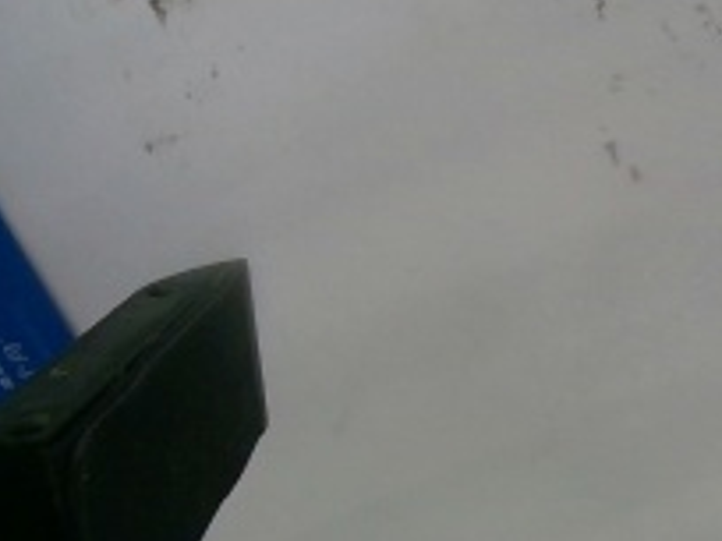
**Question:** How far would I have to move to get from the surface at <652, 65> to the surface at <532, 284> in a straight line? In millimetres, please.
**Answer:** Around 77 millimetres

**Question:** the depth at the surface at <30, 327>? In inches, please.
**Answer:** Around 10.2 inches

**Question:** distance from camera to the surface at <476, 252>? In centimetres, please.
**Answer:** Around 24.2 centimetres

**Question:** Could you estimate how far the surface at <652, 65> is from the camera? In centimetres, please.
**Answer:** Around 21.7 centimetres

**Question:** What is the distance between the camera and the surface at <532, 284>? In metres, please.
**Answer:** Around 0.241 metres

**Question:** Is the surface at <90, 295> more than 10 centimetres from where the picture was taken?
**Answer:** Yes

